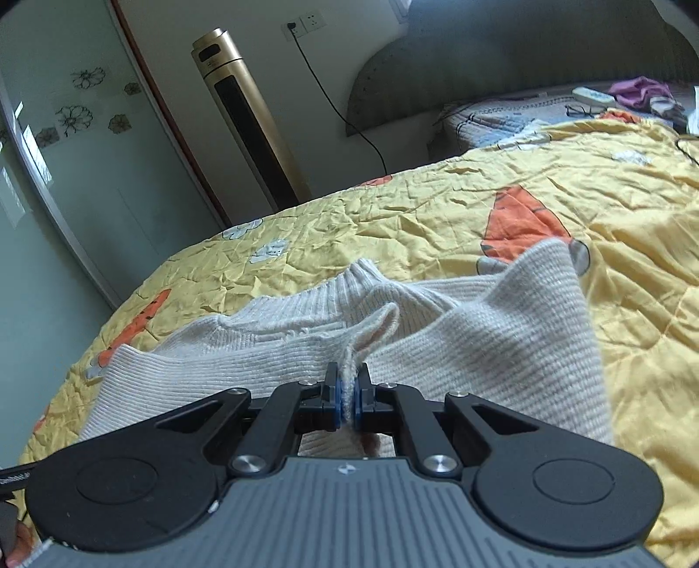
### From where this photo was taken, how far away is the gold tower fan @ (245, 118)? Tell me briefly.
Roughly 825mm from the viewpoint.

### how far behind the sweater @ (503, 350), depth-wise, is the point at (216, 217)? Tell me briefly.
About 1381mm further away.

### Checking: how far is the point at (345, 212) from my camera right now? Tell me briefly.
506mm or so.

### camera to the point at (486, 445) distance pls
Tell me briefly.
61mm, roughly.

### Guess how far the point at (173, 226) is from the lens. Tell me briefly.
About 1227mm from the camera.

### Distance of the point at (461, 48) from the lens? Answer in a sentence.
It's 951mm away.

### Tell me if the point at (393, 36) is farther away than the point at (85, 309). True or false?
true

